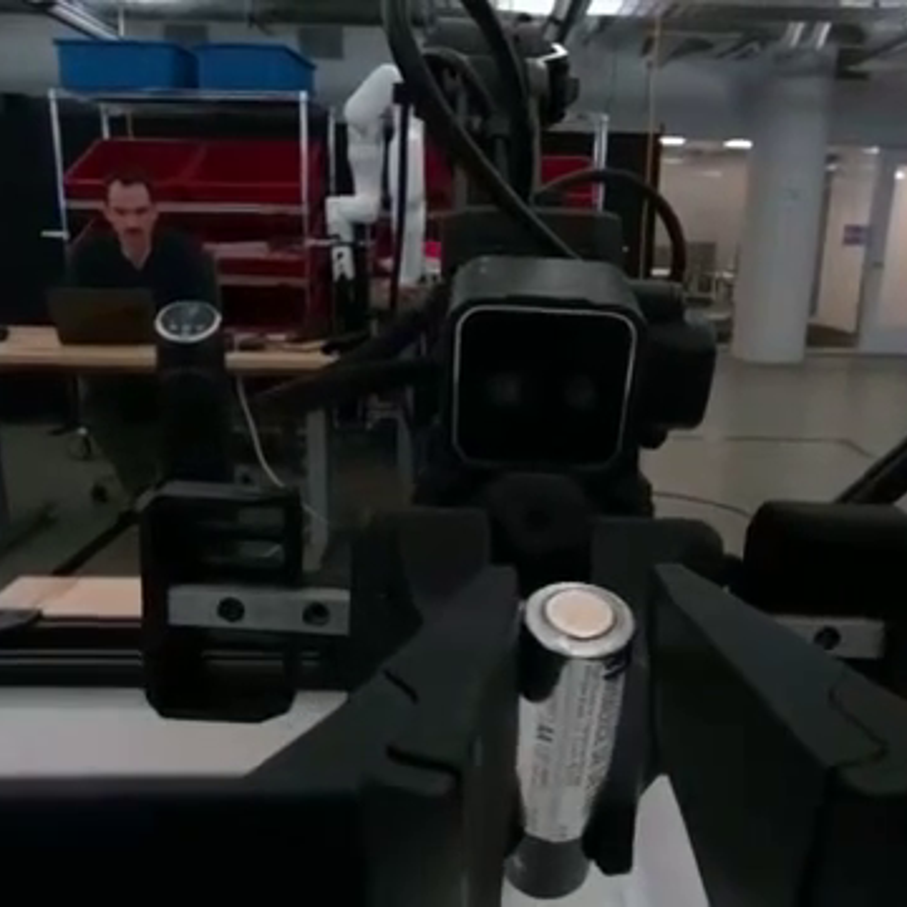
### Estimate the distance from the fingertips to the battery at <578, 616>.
0.4cm

